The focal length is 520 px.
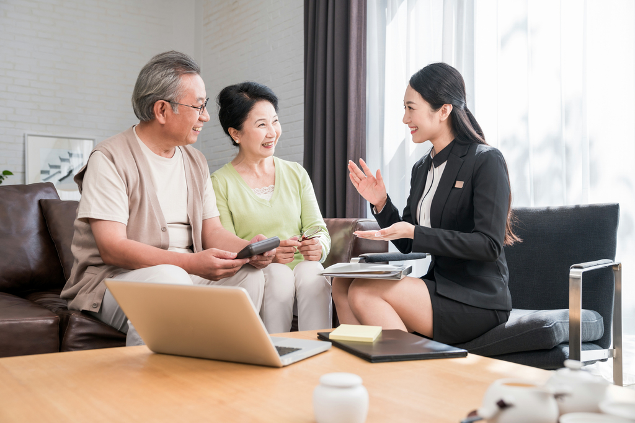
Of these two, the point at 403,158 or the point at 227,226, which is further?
the point at 403,158

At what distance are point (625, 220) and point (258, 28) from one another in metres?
3.82

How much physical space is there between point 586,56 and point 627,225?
797 millimetres

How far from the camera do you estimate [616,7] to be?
7.59 ft

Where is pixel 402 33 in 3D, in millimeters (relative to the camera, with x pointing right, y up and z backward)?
(569, 1201, -3502)

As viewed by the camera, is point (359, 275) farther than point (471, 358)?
Yes

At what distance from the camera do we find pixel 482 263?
1710 millimetres

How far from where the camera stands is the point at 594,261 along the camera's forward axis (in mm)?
1705

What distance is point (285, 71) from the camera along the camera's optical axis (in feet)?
15.4

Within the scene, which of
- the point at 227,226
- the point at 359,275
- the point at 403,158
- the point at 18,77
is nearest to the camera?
the point at 359,275

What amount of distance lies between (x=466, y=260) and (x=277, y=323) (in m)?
0.74

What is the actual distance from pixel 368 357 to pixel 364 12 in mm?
3163

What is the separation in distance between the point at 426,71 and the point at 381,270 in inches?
29.6

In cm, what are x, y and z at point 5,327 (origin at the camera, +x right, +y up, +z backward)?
(-101, -38, -168)

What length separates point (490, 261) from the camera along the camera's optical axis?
1665 mm

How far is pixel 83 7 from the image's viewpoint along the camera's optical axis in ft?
17.1

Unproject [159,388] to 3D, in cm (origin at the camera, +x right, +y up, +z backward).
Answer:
(-26, -29, -86)

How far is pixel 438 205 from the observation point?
1.81 meters

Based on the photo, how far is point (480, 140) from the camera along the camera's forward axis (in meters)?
1.83

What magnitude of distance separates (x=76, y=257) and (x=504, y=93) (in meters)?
2.23

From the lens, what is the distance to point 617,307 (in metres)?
1.74

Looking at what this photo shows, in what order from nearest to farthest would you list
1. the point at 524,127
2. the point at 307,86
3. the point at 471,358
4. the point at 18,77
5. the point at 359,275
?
the point at 471,358, the point at 359,275, the point at 524,127, the point at 307,86, the point at 18,77

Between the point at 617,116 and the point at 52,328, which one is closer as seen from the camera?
the point at 52,328
